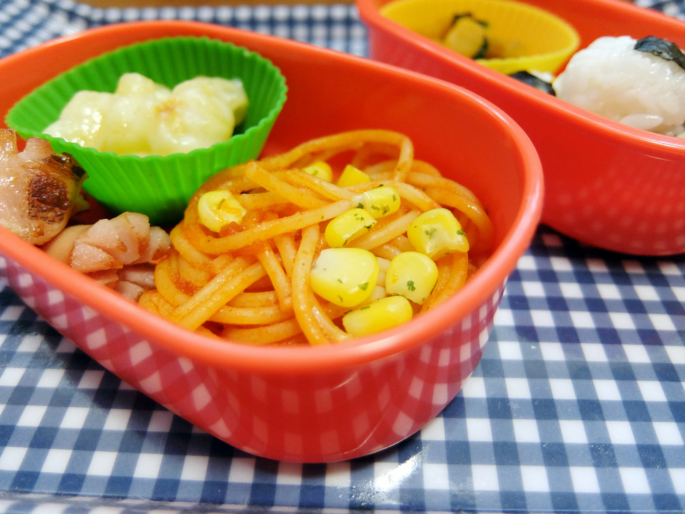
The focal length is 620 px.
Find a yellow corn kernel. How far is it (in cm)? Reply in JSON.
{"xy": [344, 275], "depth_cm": 9.7}
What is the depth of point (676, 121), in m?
0.126
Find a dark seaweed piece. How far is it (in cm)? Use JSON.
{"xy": [533, 81], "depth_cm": 13.8}
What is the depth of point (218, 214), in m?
0.111
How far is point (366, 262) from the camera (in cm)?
9.9
